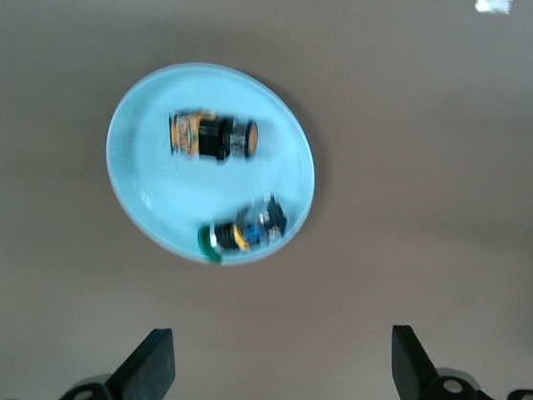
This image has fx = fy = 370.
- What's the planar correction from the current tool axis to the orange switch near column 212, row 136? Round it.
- 3 inches to the left and 4 inches up.
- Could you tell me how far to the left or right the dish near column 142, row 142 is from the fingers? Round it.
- 6 inches to the left.
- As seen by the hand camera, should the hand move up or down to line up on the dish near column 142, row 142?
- Up.
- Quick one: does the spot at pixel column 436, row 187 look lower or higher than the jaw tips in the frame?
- Higher.
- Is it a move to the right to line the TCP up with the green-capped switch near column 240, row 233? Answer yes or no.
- No.
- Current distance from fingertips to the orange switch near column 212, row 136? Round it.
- 7 inches.
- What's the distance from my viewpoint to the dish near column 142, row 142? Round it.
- 13 inches.
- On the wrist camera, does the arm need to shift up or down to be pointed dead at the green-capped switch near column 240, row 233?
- Up.
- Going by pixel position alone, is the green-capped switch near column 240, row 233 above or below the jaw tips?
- Above.
